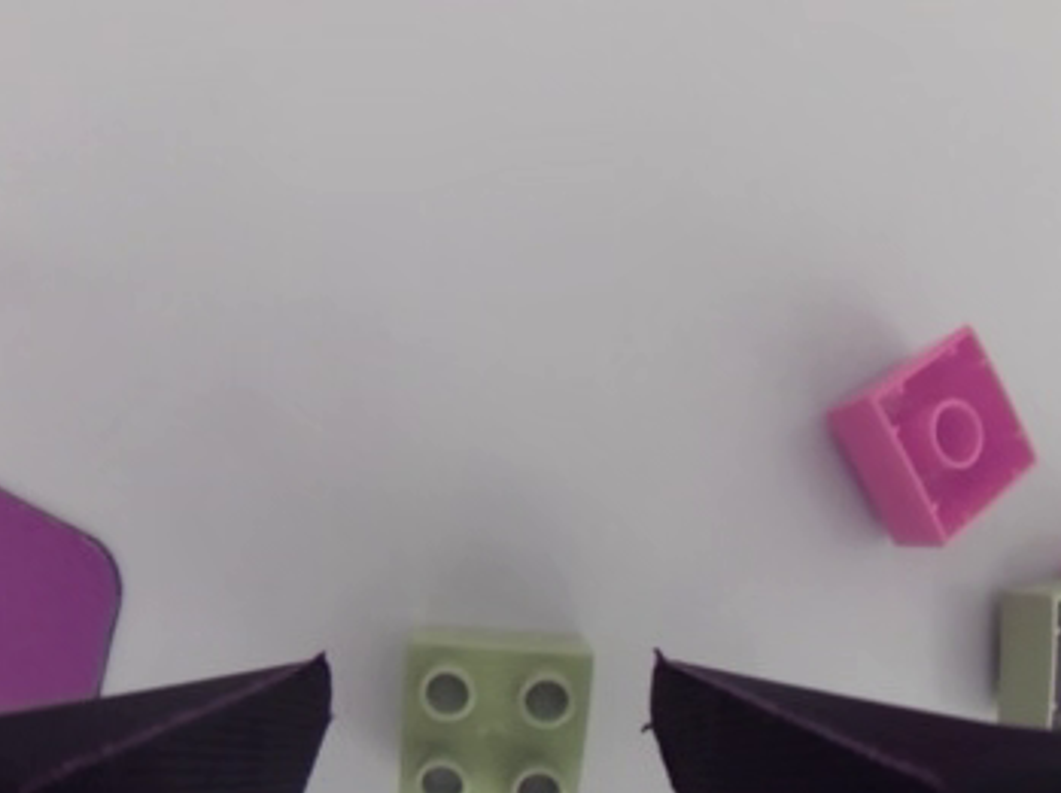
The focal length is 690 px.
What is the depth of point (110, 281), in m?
0.140
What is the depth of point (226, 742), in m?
0.071
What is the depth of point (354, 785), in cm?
13.2
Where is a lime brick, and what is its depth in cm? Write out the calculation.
Position in the image: (497, 724)
Endpoints: (407, 716), (588, 731)
Size in pixels = √((588 - 407)² + (731 - 716)²) = 182 px
True size ≈ 3.1 cm
Distance = focal length × true size / size in pixels = 690 × 3.1 / 182 = 11.8 cm
